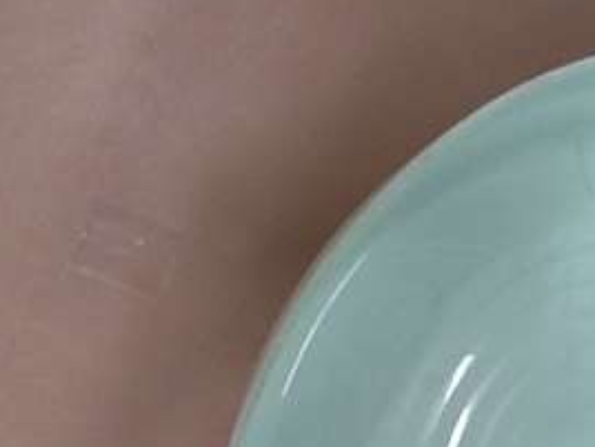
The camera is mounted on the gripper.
1. depth of the surface at (347,190)
I'd say 10.2 in.
2. Say the depth of the surface at (562,394).
About 7.3 in.
3. I want to know how far the surface at (87,134) is from the camera.
I'd estimate 9.9 in.
4. What's the camera depth reading for the surface at (476,301)?
It's 6.8 in away.
5. Which sits further from the lens, the surface at (160,252) or the surface at (356,332)?
The surface at (160,252) is the more distant one.
6. Distance of the surface at (189,81) from the lens?
That's 9.8 in.
7. I'd like to know the distance between the surface at (562,394) and the surface at (160,252).
Estimated: 5.0 in.
